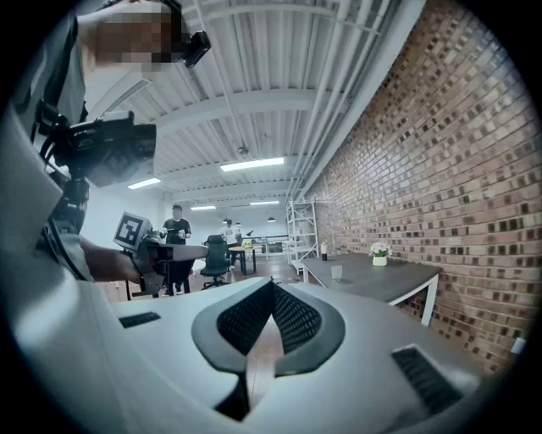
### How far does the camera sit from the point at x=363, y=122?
110.8 centimeters.

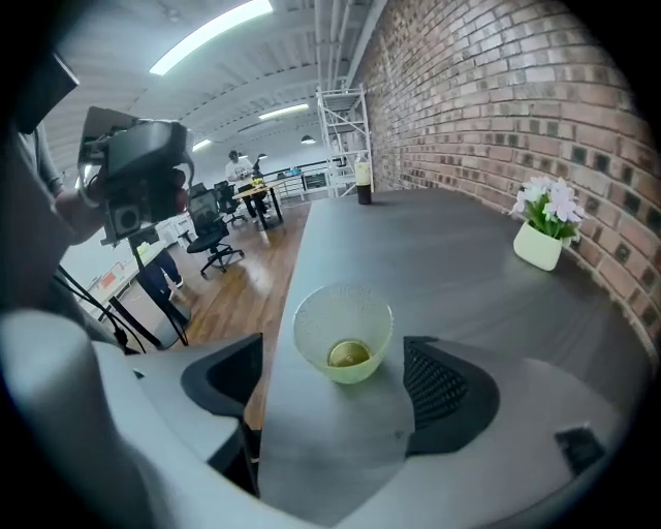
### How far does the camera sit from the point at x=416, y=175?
105.3 centimeters.

